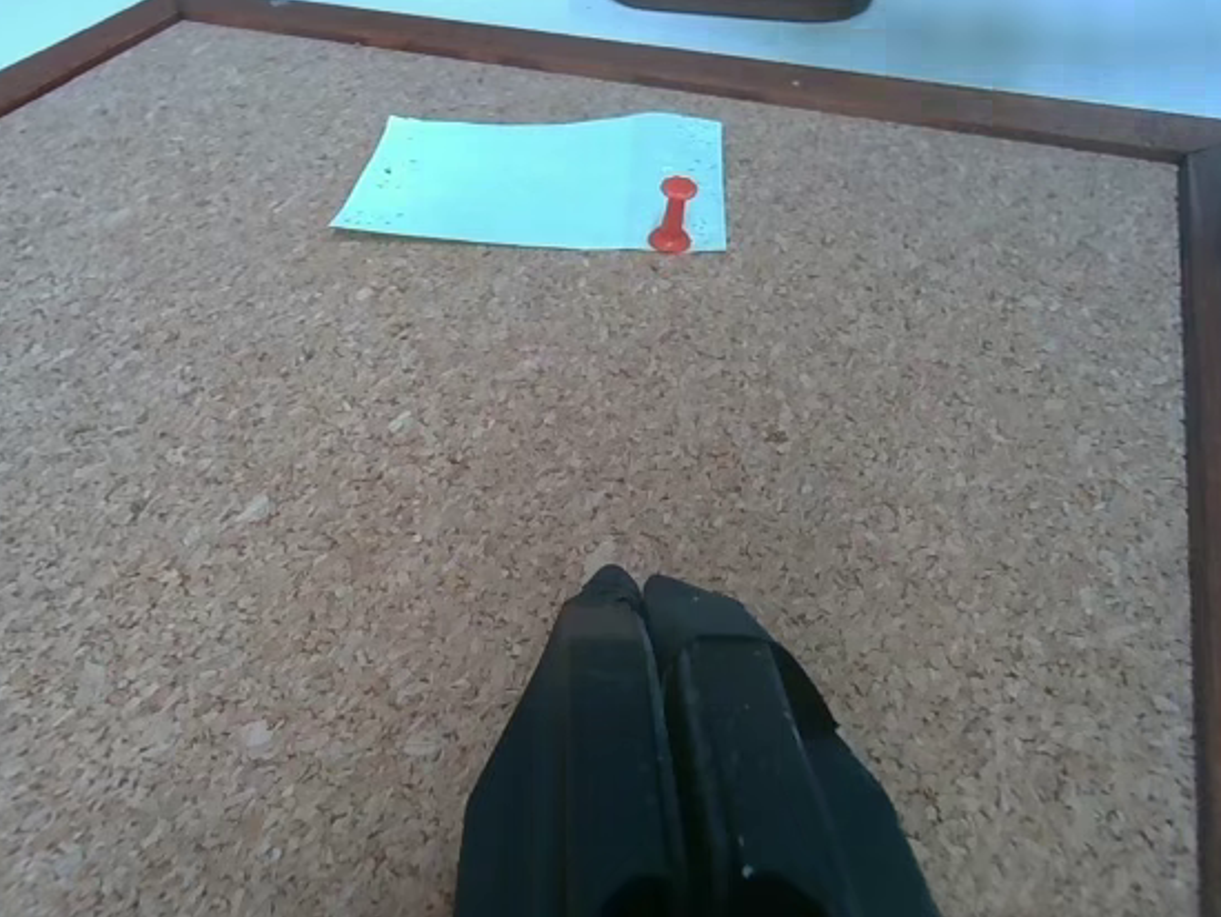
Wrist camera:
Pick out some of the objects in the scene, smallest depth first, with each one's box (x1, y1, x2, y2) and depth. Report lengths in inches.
- red push pin: [648, 175, 697, 253]; 6.5 in
- light blue paper note: [331, 113, 726, 251]; 7.1 in

